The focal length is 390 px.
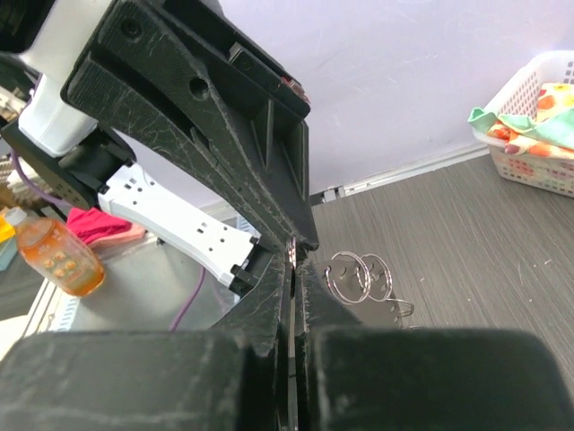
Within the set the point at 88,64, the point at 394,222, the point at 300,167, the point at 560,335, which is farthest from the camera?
the point at 394,222

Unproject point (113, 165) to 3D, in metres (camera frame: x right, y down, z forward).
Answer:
(-0.214, -0.061, 0.487)

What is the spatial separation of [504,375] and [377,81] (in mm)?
704

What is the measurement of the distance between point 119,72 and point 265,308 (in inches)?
4.79

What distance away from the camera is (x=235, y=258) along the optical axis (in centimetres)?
48.5

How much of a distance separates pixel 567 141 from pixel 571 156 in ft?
0.07

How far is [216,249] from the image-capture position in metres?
0.48

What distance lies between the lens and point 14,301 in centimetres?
224.1

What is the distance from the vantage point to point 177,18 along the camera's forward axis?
175 mm

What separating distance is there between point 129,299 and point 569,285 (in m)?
0.71

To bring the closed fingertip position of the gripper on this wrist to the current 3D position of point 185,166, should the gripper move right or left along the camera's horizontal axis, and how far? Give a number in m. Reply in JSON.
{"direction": "left", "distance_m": 0.047}

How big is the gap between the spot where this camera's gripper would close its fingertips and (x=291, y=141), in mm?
78

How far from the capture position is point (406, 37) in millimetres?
625

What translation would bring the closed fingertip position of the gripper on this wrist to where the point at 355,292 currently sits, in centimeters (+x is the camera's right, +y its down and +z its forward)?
(10.2, 9.6, 43.4)

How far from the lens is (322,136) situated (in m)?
0.75

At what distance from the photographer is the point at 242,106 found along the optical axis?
0.19m

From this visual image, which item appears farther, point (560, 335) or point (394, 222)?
point (394, 222)

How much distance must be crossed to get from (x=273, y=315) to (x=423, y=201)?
615 millimetres

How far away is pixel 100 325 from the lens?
0.71 metres

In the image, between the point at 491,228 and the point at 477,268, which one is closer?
the point at 477,268

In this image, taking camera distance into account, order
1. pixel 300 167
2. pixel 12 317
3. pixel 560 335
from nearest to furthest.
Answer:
pixel 300 167
pixel 560 335
pixel 12 317

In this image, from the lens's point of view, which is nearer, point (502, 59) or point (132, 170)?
point (132, 170)

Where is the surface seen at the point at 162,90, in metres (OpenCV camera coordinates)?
(-0.050, -0.051, 0.160)

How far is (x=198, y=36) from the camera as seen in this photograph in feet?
0.60

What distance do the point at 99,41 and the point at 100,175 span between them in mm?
357

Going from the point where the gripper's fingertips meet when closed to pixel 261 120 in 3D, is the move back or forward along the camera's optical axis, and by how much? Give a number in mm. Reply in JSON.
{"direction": "forward", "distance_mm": 41}

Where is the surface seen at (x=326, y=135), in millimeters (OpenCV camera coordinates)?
(78, -154, 746)
